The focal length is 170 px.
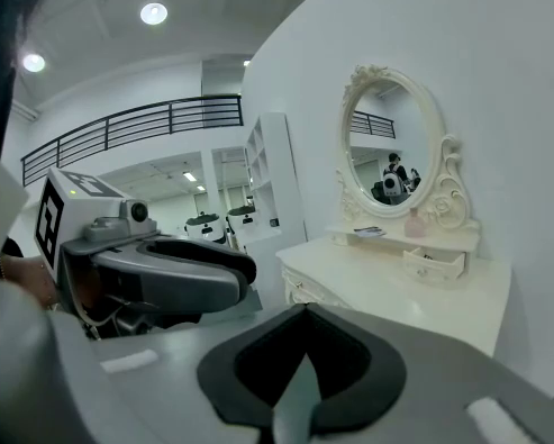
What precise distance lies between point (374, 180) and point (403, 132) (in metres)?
0.26

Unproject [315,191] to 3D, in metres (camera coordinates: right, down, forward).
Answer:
(0.291, -0.235, 1.266)

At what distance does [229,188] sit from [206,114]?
2.03m

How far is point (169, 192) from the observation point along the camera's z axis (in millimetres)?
4950

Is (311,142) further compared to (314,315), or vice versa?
(311,142)

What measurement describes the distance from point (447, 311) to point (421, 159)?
0.51 metres

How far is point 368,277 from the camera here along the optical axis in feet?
1.58

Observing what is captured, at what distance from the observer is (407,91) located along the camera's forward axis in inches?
16.08

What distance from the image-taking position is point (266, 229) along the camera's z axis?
6.065 ft

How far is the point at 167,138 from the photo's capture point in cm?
317.7

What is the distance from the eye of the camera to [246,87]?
9.333 ft

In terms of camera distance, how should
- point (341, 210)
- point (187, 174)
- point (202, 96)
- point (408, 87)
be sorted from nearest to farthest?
point (408, 87)
point (341, 210)
point (202, 96)
point (187, 174)

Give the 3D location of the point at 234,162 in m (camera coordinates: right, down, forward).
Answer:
(-1.222, -1.652, 4.622)

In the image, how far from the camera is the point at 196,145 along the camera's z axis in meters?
3.32

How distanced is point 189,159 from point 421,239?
4543 millimetres

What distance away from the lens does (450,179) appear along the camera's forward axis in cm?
35.3

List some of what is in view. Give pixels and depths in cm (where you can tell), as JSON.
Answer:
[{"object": "drawer", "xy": [434, 263], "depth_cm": 30.3}, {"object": "oval mirror", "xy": [388, 162]}]

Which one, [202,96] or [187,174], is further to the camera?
[187,174]
